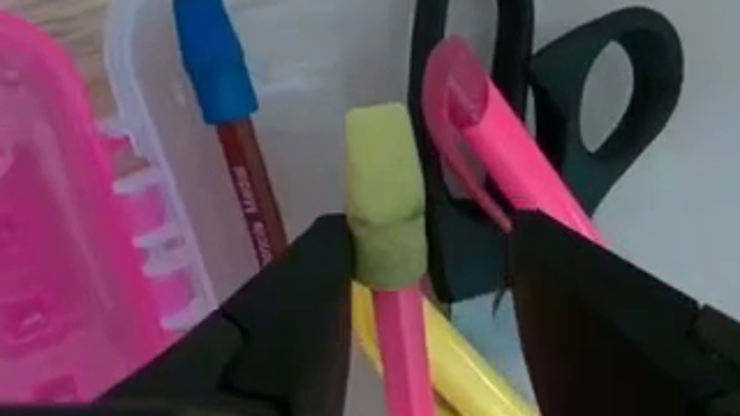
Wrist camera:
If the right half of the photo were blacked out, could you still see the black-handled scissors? No
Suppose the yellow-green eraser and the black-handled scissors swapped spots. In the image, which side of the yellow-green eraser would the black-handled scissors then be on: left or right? Left
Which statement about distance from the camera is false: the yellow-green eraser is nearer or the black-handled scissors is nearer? The black-handled scissors is nearer
